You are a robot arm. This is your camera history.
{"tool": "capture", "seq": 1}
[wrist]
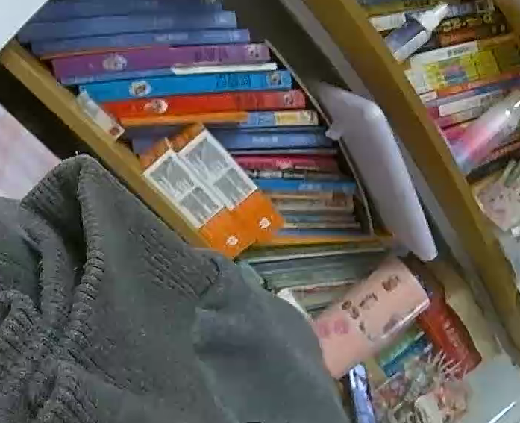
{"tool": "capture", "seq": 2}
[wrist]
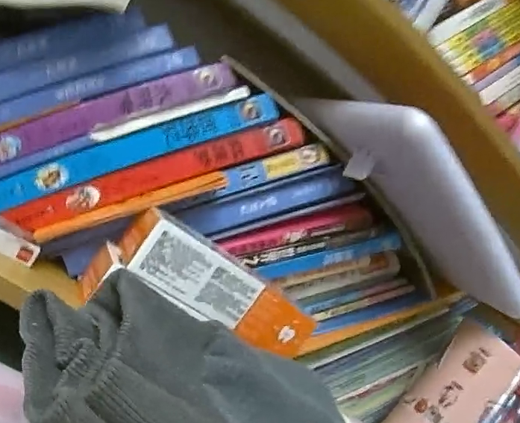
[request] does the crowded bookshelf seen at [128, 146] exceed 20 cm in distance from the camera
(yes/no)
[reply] yes
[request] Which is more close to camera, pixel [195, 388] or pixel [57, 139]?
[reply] pixel [195, 388]
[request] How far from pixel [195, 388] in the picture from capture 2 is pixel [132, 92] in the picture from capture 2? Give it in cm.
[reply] about 22.8 cm
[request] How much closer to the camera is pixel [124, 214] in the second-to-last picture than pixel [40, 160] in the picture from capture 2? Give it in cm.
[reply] 24.2 cm
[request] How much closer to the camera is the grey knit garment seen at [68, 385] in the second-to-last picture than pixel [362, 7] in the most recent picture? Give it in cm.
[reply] 27.2 cm
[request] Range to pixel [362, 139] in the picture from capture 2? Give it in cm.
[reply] about 38.5 cm
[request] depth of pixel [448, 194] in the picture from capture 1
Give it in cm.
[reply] about 68.9 cm
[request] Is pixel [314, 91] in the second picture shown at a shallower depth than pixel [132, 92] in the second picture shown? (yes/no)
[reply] no
